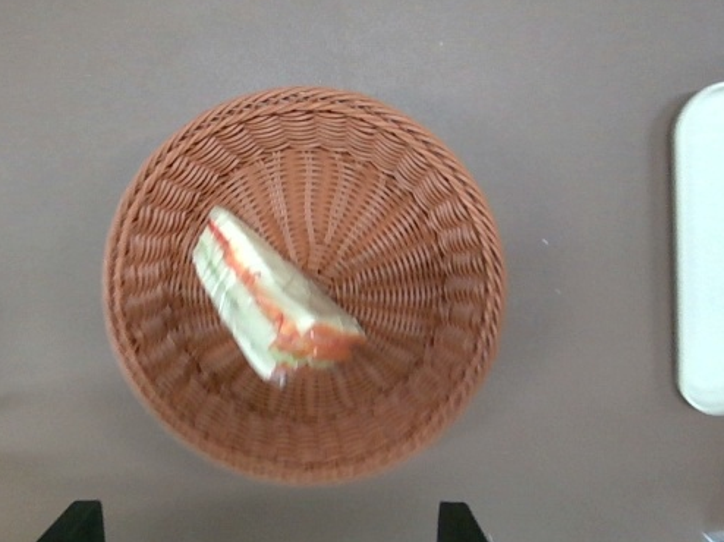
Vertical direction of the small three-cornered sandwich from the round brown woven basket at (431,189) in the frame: down
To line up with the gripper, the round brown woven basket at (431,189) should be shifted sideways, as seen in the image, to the left.
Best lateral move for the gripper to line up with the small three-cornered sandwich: left.
